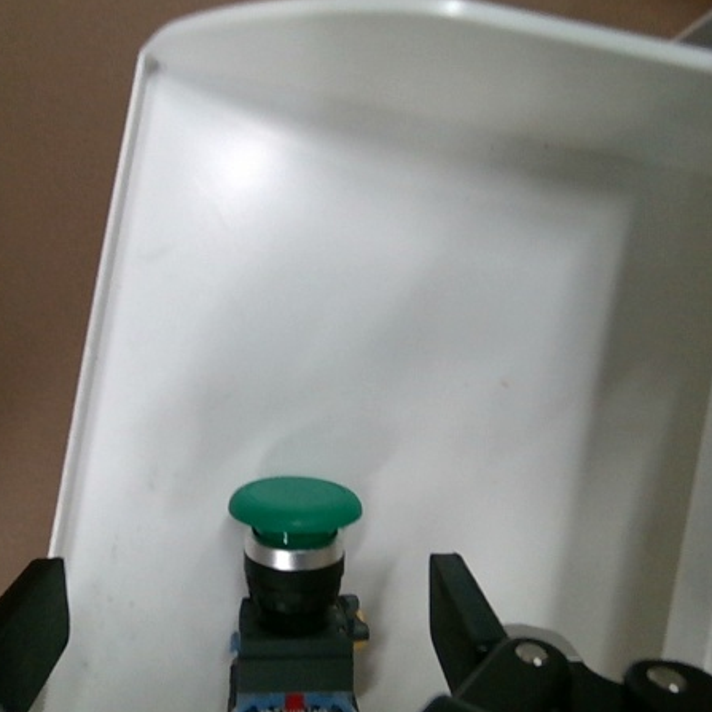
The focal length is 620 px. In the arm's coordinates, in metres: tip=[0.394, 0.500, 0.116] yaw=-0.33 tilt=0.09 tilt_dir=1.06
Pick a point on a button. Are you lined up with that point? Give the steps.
Button: pixel (293, 593)
Spot straight below the gripper: (248, 561)
Gap right in the image ≈ 0.012 m
Gap up in the image ≈ -0.008 m
Image right, in the arm's axes = (cos(yaw), sin(yaw)) = (cos(-0.33), sin(-0.33)) = (0.946, -0.324)
Image up, in the arm's axes = (-sin(yaw), cos(yaw)) = (0.324, 0.946)
Move = gap right * image right + gap up * image up = 0.012 * (0.946, -0.324) + (-0.008) * (0.324, 0.946) = (0.009, -0.011) m
Target = tip + move = (0.394, 0.500) + (0.009, -0.011) = (0.403, 0.489) m
Distance to move = sqrt(0.009^2 + (-0.011)^2) = 0.014 m
Lined up (within 0.02 m)? 0.014 < 0.02, so yes
